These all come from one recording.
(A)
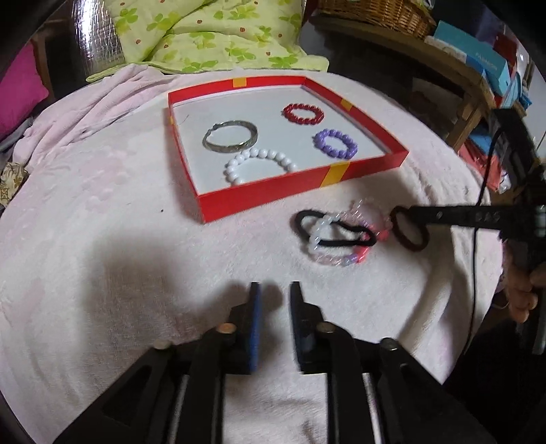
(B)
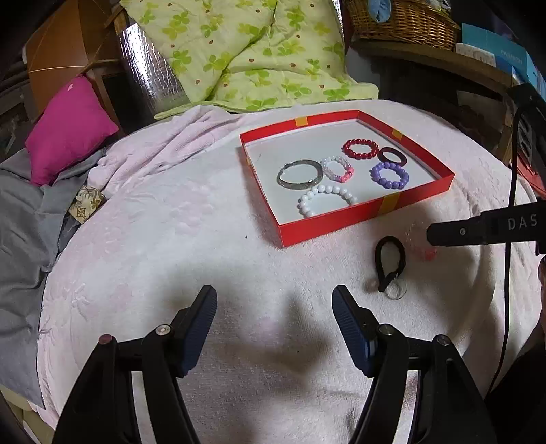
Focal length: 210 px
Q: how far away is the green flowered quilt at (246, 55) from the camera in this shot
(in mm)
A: about 599 mm
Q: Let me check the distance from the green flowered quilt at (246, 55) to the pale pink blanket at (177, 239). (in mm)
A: about 797 mm
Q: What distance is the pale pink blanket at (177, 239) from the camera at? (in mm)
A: about 249 mm
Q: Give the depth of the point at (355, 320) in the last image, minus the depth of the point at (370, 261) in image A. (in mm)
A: -79 mm
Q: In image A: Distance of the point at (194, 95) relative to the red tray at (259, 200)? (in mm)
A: about 261 mm
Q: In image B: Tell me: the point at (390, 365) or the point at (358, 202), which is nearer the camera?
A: the point at (390, 365)
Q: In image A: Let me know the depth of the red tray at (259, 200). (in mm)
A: about 172 mm
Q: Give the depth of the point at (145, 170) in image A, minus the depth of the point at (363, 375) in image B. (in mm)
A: 72 mm
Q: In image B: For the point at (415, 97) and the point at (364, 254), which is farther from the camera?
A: the point at (415, 97)
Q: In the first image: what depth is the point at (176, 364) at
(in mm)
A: about 55 mm
